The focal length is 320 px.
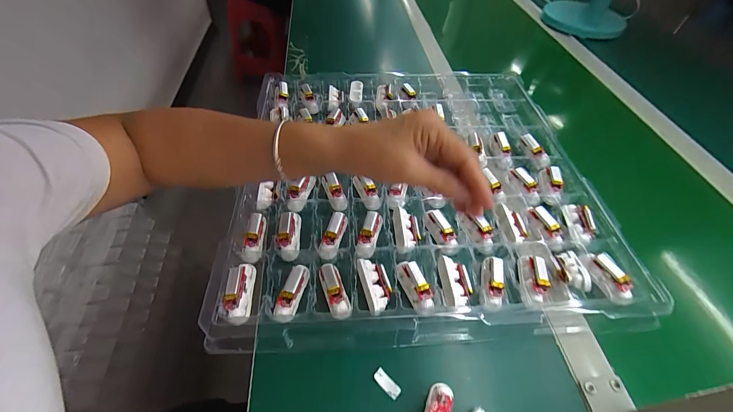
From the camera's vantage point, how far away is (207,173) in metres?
0.326

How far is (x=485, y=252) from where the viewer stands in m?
0.370

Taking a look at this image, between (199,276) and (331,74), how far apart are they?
0.740 metres

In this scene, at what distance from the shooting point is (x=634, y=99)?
1032 millimetres

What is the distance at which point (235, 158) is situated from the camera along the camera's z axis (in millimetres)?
316

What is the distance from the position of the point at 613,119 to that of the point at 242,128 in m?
1.411

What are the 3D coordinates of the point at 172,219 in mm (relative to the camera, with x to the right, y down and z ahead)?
(-611, 42, 1005)

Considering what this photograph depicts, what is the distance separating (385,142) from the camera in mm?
248

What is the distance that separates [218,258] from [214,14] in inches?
103.47

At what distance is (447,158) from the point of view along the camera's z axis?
253 mm

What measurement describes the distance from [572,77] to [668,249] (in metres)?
1.065

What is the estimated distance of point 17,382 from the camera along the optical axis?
0.627ft

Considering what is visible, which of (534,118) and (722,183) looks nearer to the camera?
(534,118)

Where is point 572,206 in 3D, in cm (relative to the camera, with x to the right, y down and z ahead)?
(26.5, 0.1, 41.2)

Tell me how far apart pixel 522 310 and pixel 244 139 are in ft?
1.040

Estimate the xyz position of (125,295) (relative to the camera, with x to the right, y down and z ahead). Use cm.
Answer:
(-53.2, 19.7, 70.5)

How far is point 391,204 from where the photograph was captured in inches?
16.17

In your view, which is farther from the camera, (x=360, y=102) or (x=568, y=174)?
(x=360, y=102)

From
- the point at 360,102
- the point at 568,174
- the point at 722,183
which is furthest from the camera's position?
the point at 722,183

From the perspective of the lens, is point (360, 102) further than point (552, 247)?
Yes

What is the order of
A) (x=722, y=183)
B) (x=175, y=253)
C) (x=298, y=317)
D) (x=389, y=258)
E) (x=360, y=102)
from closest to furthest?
(x=298, y=317) < (x=389, y=258) < (x=360, y=102) < (x=175, y=253) < (x=722, y=183)

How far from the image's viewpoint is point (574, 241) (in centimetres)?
36.6

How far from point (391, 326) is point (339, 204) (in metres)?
0.170
